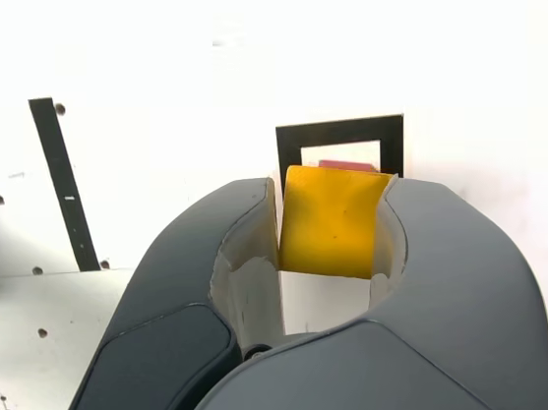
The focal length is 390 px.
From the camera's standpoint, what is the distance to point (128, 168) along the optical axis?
1.026ft

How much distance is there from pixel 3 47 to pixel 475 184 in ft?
1.243

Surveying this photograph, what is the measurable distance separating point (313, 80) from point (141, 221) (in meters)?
0.182

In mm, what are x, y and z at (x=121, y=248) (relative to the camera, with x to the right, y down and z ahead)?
(-133, 38, 333)

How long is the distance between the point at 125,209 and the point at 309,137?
6.48 inches

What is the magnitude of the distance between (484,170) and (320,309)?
7.00 inches

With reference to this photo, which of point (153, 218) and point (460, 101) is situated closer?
point (460, 101)

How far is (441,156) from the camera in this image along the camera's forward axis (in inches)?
11.81

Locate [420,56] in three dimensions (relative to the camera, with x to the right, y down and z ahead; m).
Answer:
(0.106, -0.107, 0.280)

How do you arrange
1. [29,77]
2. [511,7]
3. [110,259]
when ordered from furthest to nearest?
[110,259], [29,77], [511,7]

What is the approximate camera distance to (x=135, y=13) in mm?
280

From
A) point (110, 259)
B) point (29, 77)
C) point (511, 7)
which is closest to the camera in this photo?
point (511, 7)

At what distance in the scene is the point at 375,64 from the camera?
283 mm

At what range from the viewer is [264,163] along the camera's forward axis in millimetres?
307

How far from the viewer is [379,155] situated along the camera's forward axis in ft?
0.990

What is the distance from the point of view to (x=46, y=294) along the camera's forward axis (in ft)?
1.148

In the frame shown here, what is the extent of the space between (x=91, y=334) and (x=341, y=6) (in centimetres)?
35.6

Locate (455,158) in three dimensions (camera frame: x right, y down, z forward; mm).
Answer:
(141, -36, 300)

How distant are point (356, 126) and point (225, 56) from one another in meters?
0.111

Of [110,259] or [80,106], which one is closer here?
[80,106]

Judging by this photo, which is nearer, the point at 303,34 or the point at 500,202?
the point at 303,34

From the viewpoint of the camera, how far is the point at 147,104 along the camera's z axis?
0.298 meters

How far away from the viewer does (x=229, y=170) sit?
12.19 inches
